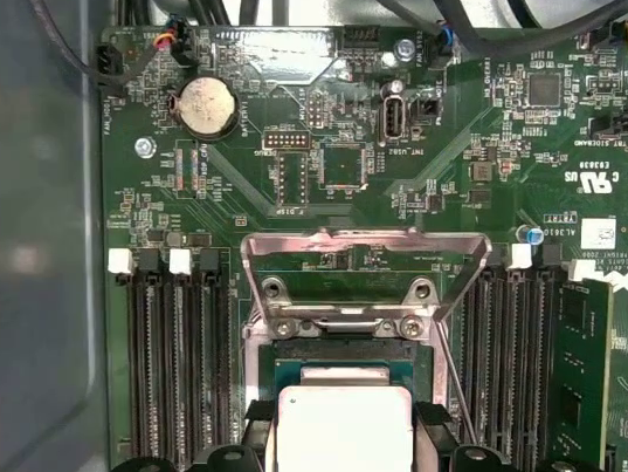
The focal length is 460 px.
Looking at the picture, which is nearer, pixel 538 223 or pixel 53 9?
pixel 53 9

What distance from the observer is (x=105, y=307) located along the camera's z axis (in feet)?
0.570

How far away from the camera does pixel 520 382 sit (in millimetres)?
174

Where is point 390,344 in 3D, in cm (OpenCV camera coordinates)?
(2.7, 3.8, 16.2)

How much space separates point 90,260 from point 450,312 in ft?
0.442

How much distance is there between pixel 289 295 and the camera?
0.175 meters

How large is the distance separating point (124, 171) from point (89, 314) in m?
0.054

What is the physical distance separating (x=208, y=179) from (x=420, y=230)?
82mm

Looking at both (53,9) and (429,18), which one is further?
(429,18)

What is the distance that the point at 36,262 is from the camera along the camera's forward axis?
138 millimetres

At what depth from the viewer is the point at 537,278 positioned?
0.168 m

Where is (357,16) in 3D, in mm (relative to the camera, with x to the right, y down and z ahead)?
(17, -86, 183)

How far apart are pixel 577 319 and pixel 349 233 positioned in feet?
0.276

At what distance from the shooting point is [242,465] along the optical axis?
0.331 feet

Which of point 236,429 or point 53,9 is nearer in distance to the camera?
point 53,9

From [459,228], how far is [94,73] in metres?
0.138

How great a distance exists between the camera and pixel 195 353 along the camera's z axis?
17.4 cm

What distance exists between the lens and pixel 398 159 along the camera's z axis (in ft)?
0.566

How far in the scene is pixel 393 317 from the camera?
17.0 cm

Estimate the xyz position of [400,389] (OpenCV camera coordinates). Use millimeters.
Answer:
(27, 48, 144)

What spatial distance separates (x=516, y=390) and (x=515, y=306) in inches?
1.29
